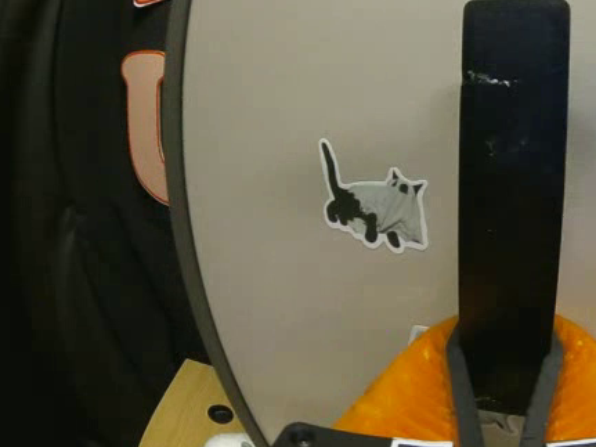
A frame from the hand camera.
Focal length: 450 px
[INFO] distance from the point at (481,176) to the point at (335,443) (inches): 3
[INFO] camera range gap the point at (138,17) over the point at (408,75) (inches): 9
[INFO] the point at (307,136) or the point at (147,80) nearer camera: point at (307,136)
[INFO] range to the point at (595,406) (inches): 3
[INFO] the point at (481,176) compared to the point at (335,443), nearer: point at (335,443)
